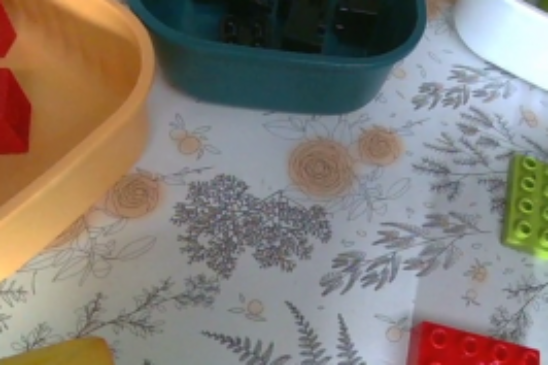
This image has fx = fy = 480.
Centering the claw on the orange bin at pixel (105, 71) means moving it 14 centimeters left and 1 centimeter up.
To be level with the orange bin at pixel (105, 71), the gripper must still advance 20 centimeters.
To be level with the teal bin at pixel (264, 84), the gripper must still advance 19 centimeters.
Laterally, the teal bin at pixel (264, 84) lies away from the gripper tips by 4 centimeters left.
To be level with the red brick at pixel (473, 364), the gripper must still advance 10 centimeters.
